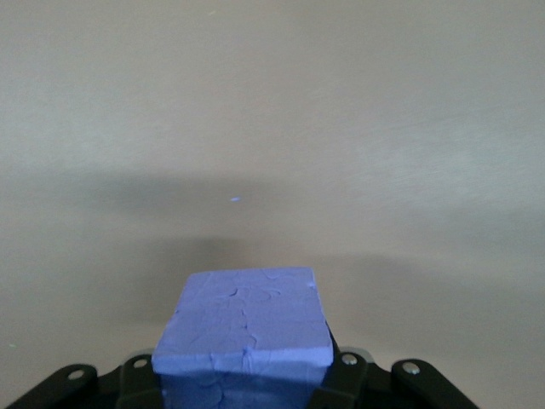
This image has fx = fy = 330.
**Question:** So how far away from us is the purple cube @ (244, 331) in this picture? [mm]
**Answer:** ~110 mm.

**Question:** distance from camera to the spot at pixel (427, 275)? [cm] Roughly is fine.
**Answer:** ~26 cm.

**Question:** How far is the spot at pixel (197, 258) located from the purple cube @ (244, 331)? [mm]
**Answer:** ~172 mm.

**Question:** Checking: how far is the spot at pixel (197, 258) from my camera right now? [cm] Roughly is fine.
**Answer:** ~27 cm.

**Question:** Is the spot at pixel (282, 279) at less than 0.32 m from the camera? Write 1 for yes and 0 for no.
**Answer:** 1

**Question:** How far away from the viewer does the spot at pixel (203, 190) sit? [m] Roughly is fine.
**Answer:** ~0.27 m.

